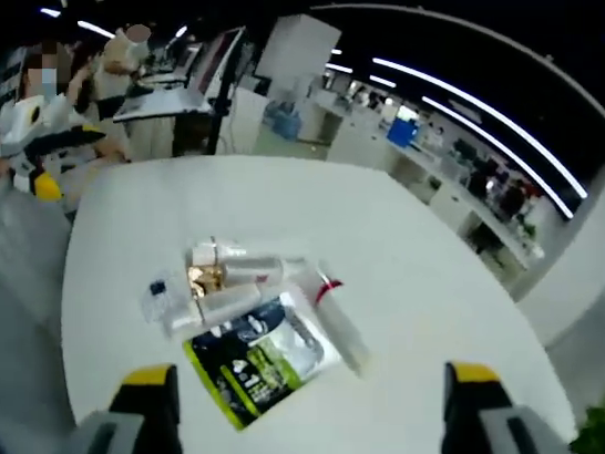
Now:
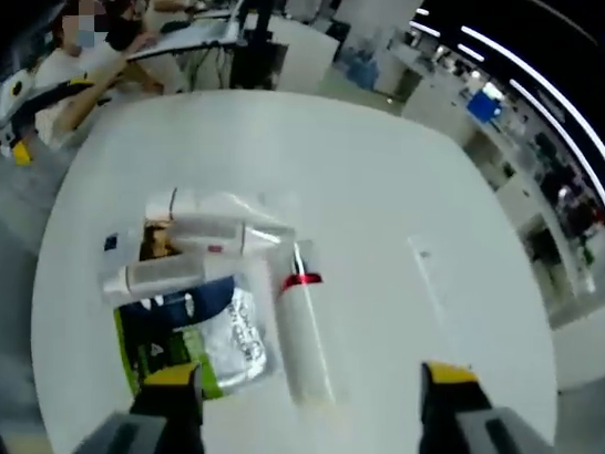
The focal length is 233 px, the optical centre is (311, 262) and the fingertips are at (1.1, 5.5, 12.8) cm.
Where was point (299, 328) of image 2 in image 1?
[339, 322]
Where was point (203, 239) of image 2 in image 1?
[251, 272]
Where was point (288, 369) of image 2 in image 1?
[342, 352]
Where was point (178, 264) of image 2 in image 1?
[239, 292]
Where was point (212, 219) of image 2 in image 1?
[253, 256]
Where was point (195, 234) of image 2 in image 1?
[243, 269]
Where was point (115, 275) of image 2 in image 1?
[185, 309]
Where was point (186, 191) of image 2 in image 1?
[222, 238]
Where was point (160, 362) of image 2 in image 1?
[246, 376]
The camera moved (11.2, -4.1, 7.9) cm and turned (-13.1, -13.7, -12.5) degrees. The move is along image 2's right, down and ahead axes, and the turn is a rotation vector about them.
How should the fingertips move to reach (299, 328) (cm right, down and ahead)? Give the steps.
Match in image 1: (339, 322)
Lens distortion: small
Without the rotation = (339, 322) rotated by (13.1, 13.7, 12.5) degrees = (388, 280)
Shift in x = 388 − 299 = 89 px
Pixels from centre = 388 − 311 = 77 px
Depth = (focal length × move right − pixels from centre × move ahead) / shift = (233 × 11.2 − 77 × 7.9) / 89 = (2609.6 − 608.3) / 89 = 2001.3 / 89 = 22.5 cm
Right of the camera ≈ -1.3 cm
Down from the camera ≈ 6.6 cm
From the fingertips = (right, down, depth) − fingertips = (-1.3, 6.6, 22.5) − (1.1, 5.5, 12.8) = (-2.4, 1.1, 9.7) cm
Would the fingertips close on that exact spot? no
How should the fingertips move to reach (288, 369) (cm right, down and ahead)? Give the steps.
Match in image 1: (342, 352)
Lens distortion: small
Without the rotation = (342, 352) rotated by (13.1, 13.7, 12.5) degrees = (383, 308)
Shift in x = 383 − 288 = 95 px
Pixels from centre = 383 − 311 = 72 px
Depth = (focal length × move right − pixels from centre × move ahead) / shift = (233 × 11.2 − 72 × 7.9) / 95 = (2609.6 − 568.8) / 95 = 2040.8 / 95 = 21.5 cm
Right of the camera ≈ -2.3 cm
Down from the camera ≈ 10.7 cm
From the fingertips = (right, down, depth) − fingertips = (-2.3, 10.7, 21.5) − (1.1, 5.5, 12.8) = (-3.4, 5.2, 8.7) cm
Would the fingertips close on that exact spot? no
